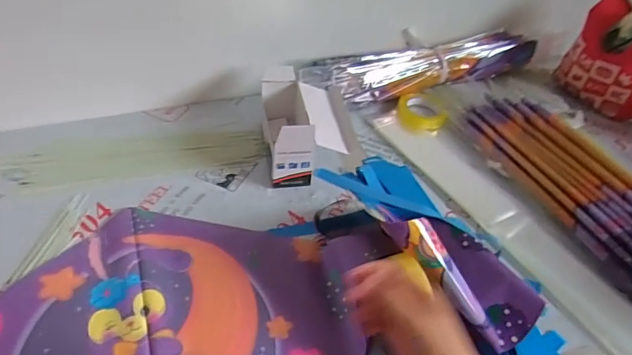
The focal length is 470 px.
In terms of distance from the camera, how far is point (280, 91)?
0.99 meters

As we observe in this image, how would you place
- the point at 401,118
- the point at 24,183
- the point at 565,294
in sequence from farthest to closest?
the point at 401,118 → the point at 24,183 → the point at 565,294

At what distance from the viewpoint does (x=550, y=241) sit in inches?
33.74

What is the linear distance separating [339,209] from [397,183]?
168 millimetres

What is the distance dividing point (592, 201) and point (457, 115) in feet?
1.10

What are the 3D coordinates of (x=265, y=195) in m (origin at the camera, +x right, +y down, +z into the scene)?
(-0.095, 0.035, 0.896)

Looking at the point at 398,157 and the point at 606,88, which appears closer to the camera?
the point at 398,157

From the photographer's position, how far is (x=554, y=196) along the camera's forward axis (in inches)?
35.59

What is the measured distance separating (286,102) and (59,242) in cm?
49.6

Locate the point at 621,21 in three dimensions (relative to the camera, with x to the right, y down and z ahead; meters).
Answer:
(0.712, -0.365, 1.106)

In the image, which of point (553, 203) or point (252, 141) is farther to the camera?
point (252, 141)

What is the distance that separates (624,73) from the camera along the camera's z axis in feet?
3.60

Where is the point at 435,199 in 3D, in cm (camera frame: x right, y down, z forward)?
(23.5, 4.4, 93.1)

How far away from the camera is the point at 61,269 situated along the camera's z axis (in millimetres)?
752

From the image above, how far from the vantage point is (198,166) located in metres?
0.98

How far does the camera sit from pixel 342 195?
908mm

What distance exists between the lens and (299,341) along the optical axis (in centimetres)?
68.3

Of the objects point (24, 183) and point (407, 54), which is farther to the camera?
point (407, 54)

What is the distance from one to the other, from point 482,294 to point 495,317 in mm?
38

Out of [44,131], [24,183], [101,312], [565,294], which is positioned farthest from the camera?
[44,131]

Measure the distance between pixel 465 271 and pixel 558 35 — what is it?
0.86 metres

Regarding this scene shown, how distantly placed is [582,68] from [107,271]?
1162 millimetres

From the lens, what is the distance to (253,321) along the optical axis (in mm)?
702
